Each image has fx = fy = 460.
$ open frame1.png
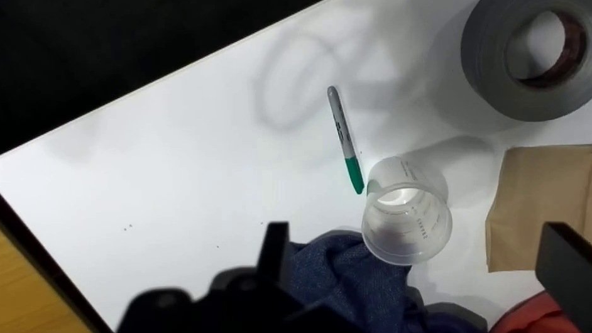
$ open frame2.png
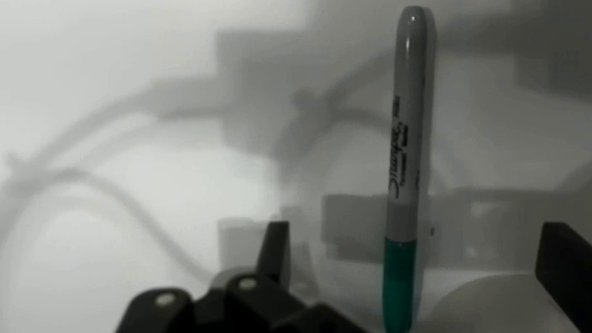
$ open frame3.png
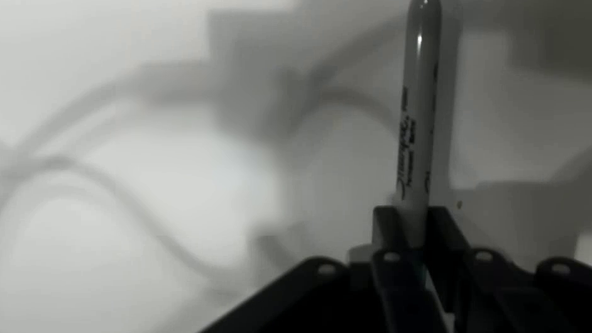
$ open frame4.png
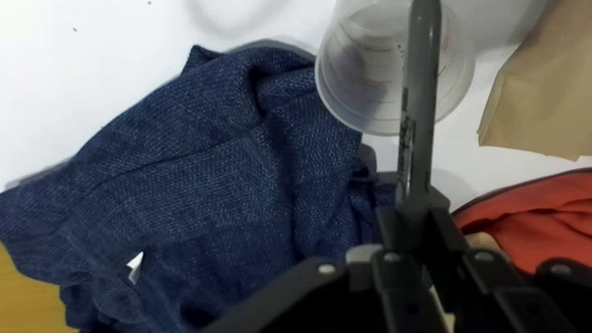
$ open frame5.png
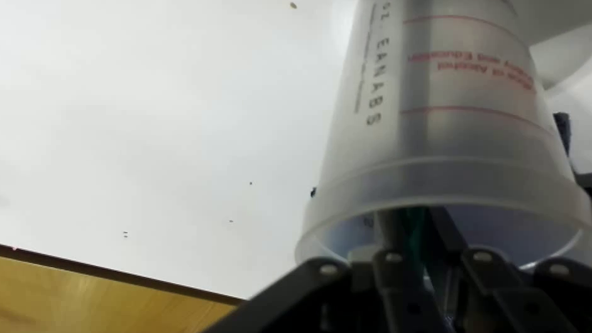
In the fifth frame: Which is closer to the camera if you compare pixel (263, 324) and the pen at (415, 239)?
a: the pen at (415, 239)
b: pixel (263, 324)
b
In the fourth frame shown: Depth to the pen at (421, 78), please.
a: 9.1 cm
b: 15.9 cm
b
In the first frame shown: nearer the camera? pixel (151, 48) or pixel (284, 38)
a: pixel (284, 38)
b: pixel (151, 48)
a
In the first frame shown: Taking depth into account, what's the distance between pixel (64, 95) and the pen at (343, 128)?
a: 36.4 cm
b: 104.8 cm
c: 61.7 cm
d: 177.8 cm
b
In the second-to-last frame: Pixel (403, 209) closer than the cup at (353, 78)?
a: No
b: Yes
b
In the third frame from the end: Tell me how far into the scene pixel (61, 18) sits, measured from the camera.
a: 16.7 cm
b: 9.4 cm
a
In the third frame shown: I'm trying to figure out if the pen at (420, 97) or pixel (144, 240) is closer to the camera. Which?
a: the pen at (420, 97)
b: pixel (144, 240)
a
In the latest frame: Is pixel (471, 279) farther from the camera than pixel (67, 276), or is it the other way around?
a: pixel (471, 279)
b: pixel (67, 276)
b
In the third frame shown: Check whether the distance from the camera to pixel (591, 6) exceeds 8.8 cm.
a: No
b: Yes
b
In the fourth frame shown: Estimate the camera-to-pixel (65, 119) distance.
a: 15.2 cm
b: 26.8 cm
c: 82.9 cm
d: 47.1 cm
d
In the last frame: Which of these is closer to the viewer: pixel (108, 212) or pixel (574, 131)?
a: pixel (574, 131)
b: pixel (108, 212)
a
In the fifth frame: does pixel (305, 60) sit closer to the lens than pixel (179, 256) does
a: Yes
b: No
a
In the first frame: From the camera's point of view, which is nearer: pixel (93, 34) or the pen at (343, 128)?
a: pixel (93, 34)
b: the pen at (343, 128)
b
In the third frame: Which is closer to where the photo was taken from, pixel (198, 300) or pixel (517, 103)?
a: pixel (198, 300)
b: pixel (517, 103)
b
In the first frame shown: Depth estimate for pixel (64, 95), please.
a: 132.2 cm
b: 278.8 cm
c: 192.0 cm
a
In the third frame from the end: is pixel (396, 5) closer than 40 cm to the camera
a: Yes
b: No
a
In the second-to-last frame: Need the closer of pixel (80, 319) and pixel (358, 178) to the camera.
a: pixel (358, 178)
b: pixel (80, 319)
a
